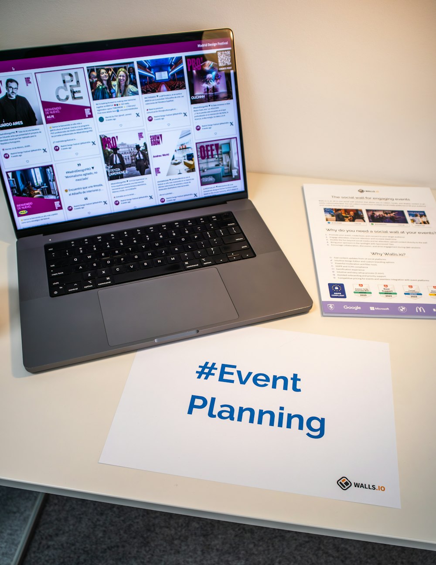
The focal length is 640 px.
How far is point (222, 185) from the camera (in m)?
0.935
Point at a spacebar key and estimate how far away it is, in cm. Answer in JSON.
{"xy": [147, 273], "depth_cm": 83.0}
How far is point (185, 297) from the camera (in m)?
0.803
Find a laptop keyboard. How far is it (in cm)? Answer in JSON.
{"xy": [144, 252], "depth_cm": 85.8}
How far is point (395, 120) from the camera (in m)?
0.963
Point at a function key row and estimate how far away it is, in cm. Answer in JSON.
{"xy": [153, 230], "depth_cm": 88.7}
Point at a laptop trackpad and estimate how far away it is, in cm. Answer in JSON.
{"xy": [165, 305], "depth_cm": 79.3}
